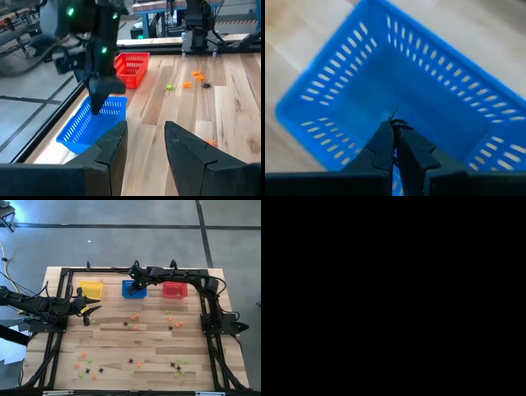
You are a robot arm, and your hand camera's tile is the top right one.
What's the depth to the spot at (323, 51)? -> 13.7 cm
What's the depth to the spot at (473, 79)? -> 14.0 cm
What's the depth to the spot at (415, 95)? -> 18.4 cm
